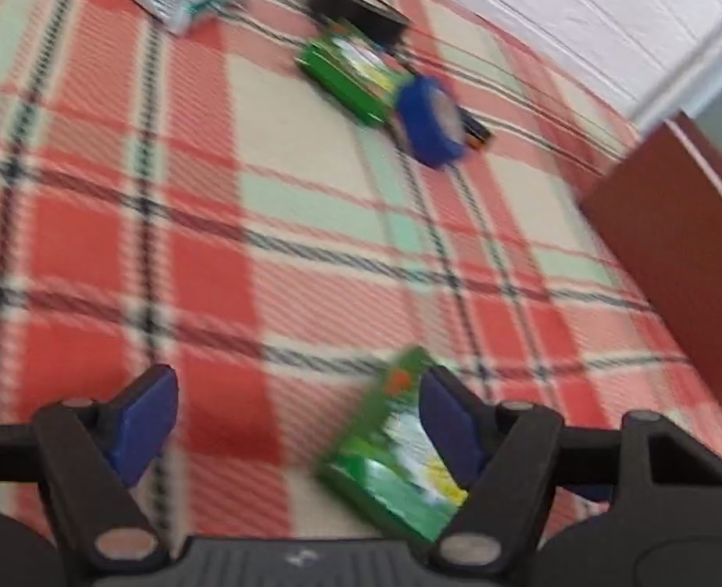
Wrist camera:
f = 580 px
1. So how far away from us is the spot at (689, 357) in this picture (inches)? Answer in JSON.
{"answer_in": 17.1}
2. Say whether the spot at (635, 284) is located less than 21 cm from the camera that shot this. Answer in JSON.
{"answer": false}
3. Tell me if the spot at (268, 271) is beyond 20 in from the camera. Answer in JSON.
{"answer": false}
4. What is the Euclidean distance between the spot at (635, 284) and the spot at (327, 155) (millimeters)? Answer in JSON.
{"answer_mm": 300}
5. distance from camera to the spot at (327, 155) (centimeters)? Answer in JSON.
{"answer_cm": 28.6}
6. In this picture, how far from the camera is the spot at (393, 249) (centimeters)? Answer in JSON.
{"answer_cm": 27.5}
